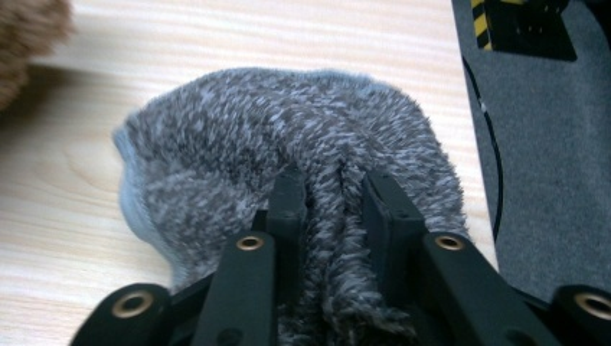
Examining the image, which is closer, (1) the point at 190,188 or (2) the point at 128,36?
(1) the point at 190,188

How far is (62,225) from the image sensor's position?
0.140 meters

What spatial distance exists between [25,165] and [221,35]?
13.0cm

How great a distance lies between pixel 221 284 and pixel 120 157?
0.131 m

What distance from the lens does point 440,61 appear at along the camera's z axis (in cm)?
20.4

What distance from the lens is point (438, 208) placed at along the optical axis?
10.1 cm

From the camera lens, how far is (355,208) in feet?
0.312

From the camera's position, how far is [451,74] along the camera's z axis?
0.653ft

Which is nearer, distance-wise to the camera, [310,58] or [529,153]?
[310,58]

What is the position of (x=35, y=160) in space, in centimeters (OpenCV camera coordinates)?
(-13.3, -0.6, 15.4)

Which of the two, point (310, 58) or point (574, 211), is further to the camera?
point (574, 211)

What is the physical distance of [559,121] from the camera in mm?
1023

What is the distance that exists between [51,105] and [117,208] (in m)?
0.077

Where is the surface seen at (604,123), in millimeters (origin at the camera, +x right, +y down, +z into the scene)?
(993, -164, 1032)

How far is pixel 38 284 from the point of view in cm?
12.8

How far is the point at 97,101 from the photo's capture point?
0.567 ft
